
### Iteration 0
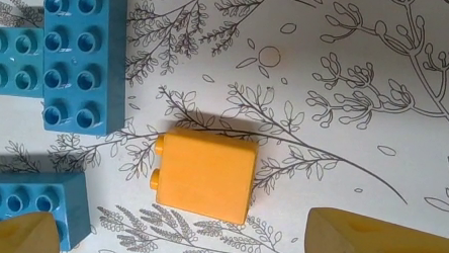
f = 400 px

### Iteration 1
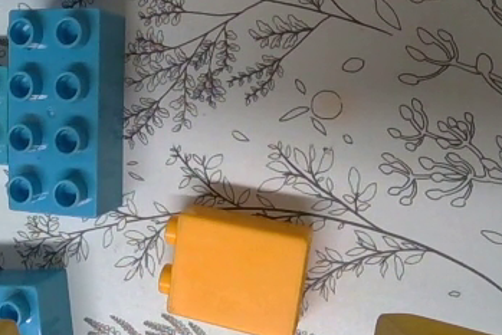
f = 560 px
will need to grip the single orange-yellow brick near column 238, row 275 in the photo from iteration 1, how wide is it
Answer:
3.9 cm
